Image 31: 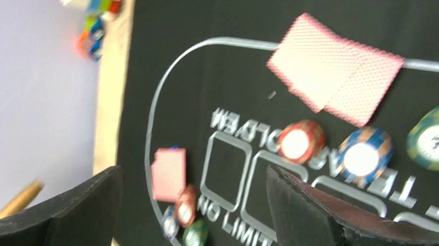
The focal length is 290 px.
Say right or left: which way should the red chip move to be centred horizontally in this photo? Left
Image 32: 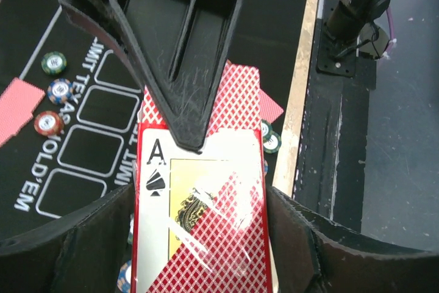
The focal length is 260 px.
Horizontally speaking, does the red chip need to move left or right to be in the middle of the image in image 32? Right
